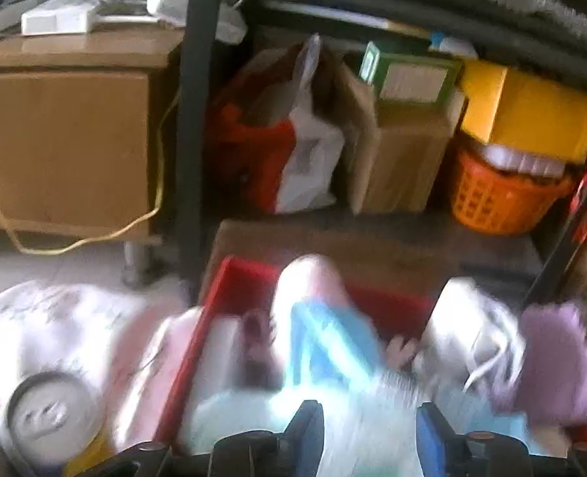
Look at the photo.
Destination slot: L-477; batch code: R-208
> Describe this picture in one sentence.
A blurry close view shows dark gripper fingers in front of a red container full of assorted items, with a dark shelf holding boxes, bags and an orange basket behind it.
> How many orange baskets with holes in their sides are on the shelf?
There is one orange basket with holes on the shelf.
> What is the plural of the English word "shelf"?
Shelves
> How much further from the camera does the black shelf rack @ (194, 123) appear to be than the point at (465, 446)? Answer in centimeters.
45.7 cm
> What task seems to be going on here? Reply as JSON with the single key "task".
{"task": "reaching toward a red container filled with assorted items, perhaps to pick something up or put something in"}
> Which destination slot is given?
The destination slot is L-477.
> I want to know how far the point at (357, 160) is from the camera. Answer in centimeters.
69.3 cm
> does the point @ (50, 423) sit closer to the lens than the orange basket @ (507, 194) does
yes
